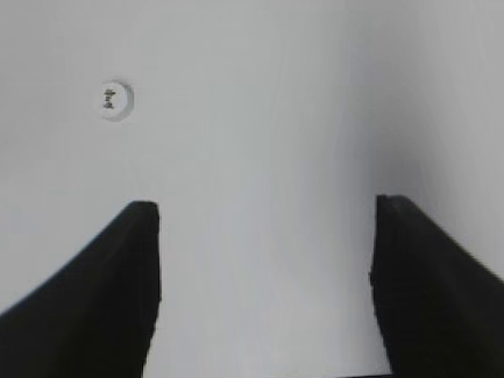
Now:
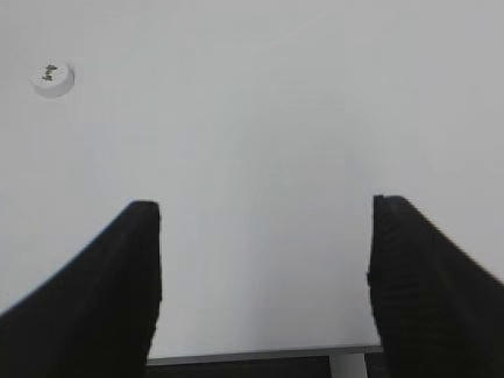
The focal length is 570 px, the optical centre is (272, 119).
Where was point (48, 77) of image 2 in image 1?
[108, 104]
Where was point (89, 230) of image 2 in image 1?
[175, 270]
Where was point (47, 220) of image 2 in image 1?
hidden
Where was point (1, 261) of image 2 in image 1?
hidden
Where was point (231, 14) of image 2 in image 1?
[284, 1]
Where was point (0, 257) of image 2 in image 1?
hidden
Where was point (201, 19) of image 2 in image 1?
[253, 11]
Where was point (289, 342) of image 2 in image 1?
[365, 375]
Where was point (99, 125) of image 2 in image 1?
[167, 154]
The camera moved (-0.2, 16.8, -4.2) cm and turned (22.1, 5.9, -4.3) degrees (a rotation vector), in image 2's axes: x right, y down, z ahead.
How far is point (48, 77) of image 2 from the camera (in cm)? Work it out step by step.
Match in image 1: (108, 104)
Lens distortion: small
Without the rotation = (108, 104) rotated by (-22.1, -5.9, 4.3) degrees = (22, 320)
Shift in y = 320 - 77 = 243 px
Pixels from centre = 320 - 119 = 201 px
Depth = (focal length * move down - pixels from centre * move ahead) / shift = (570 * 16.8 - 201 * (-4.2)) / 243 = (9576 - (-844.2)) / 243 = 10420.2 / 243 = 42.9 cm
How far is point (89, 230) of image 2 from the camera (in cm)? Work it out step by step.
Match in image 1: (175, 270)
Lens distortion: small
Without the rotation = (175, 270) rotated by (-22.1, -5.9, 4.3) degrees = (62, 543)
Shift in y = 543 - 230 = 313 px
Pixels from centre = 543 - 119 = 424 px
Depth = (focal length * move down - pixels from centre * move ahead) / shift = (570 * 16.8 - 424 * (-4.2)) / 313 = (9576 - (-1780.8)) / 313 = 11356.8 / 313 = 36.3 cm
